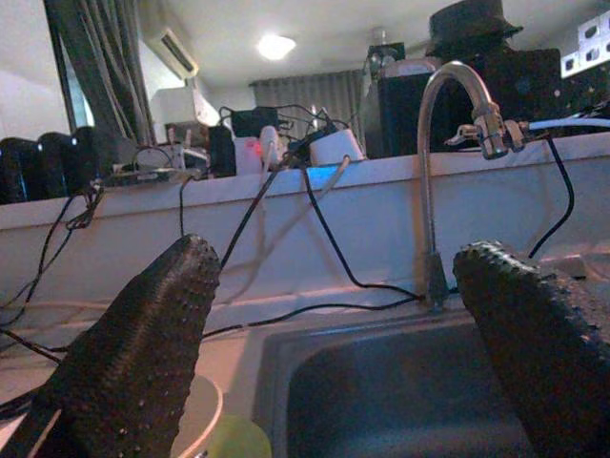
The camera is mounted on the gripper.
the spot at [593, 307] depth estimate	64 mm.
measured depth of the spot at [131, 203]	570 mm.
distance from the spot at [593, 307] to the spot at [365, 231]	549 mm.
